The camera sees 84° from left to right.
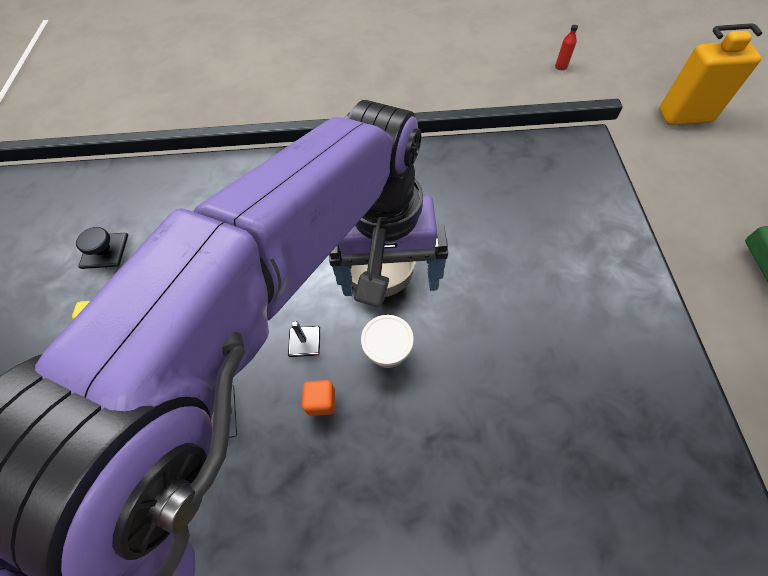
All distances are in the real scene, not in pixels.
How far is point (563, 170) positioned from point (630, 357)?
1.303 feet

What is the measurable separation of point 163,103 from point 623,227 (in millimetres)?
2440

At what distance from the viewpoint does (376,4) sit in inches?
107.47

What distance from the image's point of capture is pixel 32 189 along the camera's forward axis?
2.960ft

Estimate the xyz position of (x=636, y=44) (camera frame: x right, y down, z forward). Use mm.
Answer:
(1426, -1375, 2415)

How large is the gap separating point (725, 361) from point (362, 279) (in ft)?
5.627

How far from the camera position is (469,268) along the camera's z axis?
76.2 cm

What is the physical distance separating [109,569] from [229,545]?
51.3 cm

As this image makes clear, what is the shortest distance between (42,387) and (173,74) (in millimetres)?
2868

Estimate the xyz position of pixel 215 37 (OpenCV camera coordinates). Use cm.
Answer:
(-103.6, -154.0, 263.0)

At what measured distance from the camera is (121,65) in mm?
2531

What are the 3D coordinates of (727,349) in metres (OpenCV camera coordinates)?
(1.236, 0.221, 1.539)

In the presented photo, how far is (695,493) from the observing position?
0.576 metres

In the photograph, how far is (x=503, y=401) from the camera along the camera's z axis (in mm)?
646

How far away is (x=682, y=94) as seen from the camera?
1.960m

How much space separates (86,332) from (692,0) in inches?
142.10

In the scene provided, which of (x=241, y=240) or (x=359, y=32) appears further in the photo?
(x=359, y=32)

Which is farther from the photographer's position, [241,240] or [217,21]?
[217,21]

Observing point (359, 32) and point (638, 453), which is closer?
point (638, 453)

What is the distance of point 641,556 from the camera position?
1.785 ft

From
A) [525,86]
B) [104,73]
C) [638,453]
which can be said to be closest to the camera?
[638,453]

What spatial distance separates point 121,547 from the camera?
134 mm

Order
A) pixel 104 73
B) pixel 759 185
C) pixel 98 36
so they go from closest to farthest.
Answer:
pixel 759 185, pixel 104 73, pixel 98 36
